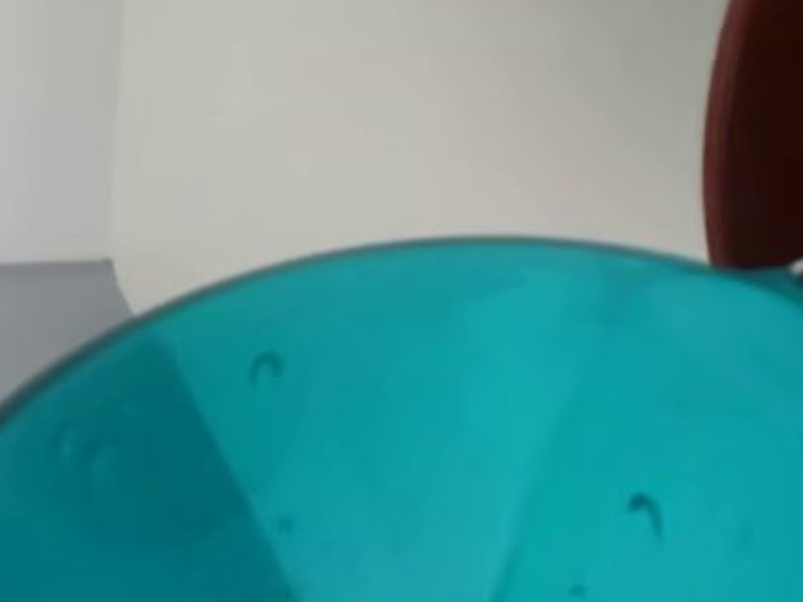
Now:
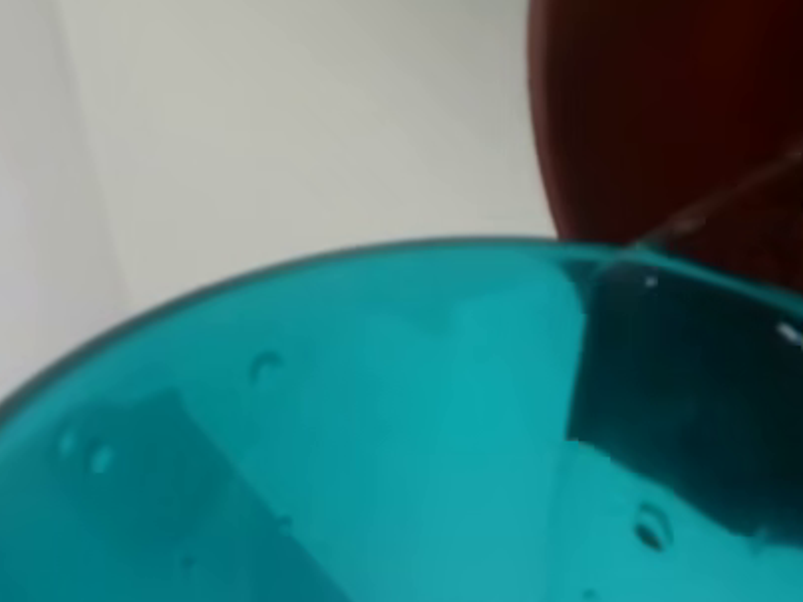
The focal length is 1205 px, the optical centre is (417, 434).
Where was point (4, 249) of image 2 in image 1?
out of view
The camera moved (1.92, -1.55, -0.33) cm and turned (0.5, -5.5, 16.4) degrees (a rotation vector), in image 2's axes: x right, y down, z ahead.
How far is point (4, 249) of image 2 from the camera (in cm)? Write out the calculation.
Same point in image 1: out of view, so can't triangulate
Depth ≈ 52.5 cm
